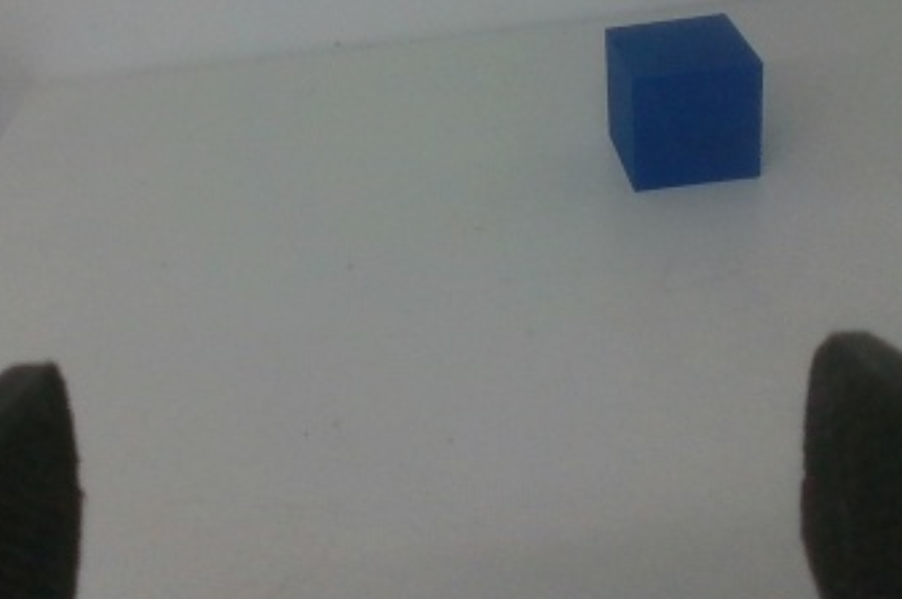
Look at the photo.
Compared with the right side of the image, does the left side show less or more of the blue cube @ (686, 78)? Less
Sorting the image centre and the blue cube @ (686, 78) by x descending, which comes first, the centre or the object? The object
